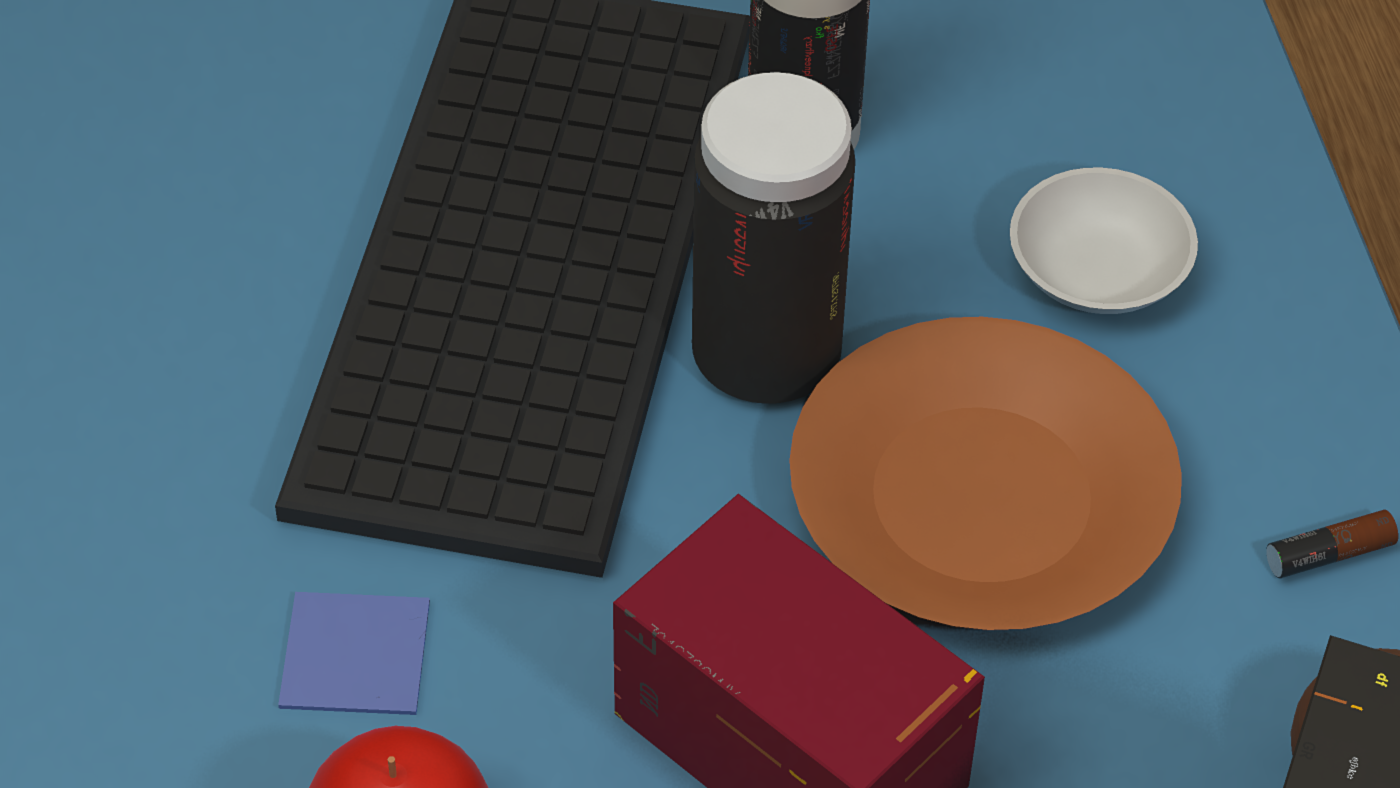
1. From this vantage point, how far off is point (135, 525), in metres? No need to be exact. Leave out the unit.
1.3
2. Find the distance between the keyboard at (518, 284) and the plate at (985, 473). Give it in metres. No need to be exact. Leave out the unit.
0.2
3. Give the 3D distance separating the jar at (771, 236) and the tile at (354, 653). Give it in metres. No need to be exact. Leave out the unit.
0.2
